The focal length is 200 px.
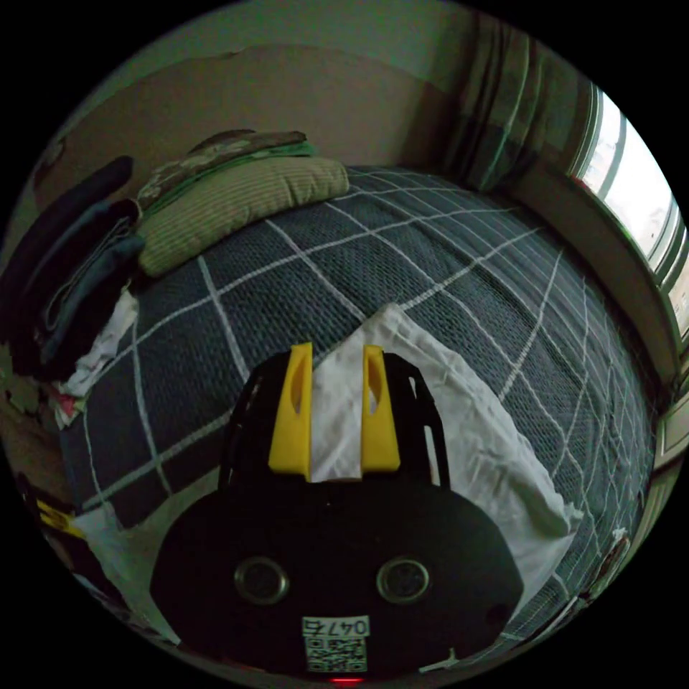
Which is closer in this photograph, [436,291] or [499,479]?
[499,479]

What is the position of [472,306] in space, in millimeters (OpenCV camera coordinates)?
(247, -84, 345)

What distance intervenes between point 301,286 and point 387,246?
222 mm

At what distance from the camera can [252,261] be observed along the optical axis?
34.5 cm

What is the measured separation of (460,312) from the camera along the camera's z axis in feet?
1.085

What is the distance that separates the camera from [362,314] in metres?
0.303

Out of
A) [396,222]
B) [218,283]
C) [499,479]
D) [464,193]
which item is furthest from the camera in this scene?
[464,193]

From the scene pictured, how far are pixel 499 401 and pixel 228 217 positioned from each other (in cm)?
60.6

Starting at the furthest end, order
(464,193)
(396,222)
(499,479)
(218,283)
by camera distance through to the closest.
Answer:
(464,193) > (396,222) > (218,283) > (499,479)

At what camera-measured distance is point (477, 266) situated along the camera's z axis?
1.379 feet

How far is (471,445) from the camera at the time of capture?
0.219 meters

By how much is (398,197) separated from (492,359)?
63.6 centimetres

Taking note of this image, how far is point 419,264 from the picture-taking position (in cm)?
38.8

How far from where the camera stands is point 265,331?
10.79 inches

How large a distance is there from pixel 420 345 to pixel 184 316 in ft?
1.240

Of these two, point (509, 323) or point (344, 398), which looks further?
point (509, 323)

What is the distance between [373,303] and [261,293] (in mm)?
183

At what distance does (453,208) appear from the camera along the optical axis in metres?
0.631

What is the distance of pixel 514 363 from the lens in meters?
0.291

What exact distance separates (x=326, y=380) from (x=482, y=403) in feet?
0.727

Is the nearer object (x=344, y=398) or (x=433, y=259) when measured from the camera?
(x=344, y=398)

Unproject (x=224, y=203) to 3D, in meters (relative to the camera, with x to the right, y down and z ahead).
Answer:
(-0.249, -0.299, 0.308)

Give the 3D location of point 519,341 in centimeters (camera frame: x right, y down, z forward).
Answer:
(34.7, -1.5, 31.8)
